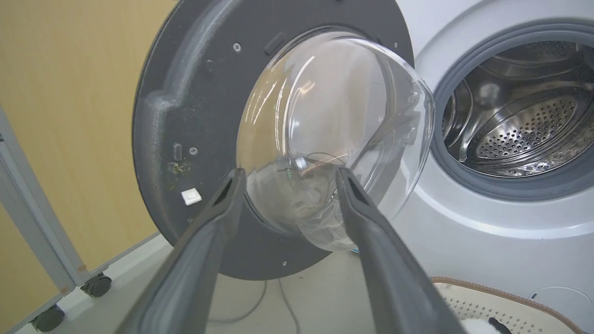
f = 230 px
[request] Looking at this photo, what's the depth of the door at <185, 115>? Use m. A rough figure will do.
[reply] 0.21
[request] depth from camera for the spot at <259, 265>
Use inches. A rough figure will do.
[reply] 13
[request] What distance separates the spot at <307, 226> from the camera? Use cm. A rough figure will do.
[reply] 26
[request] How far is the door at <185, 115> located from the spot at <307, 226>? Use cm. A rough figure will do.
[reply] 17
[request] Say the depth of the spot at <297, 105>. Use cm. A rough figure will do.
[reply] 23
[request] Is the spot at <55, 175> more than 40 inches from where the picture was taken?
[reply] nope
